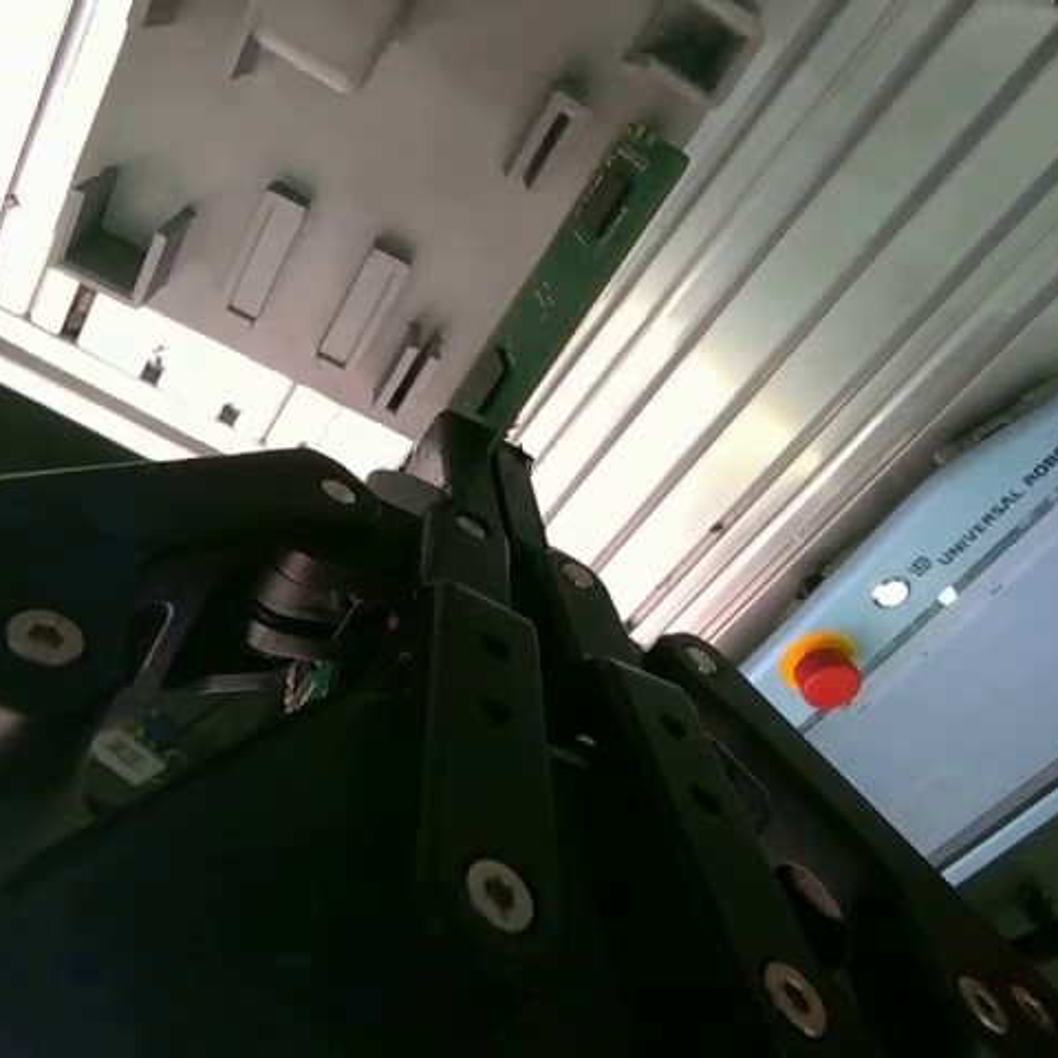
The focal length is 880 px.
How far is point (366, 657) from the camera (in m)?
0.112
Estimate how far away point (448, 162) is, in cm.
34.5
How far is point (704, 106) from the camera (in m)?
0.303
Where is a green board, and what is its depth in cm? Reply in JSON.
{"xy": [644, 166], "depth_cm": 16.0}
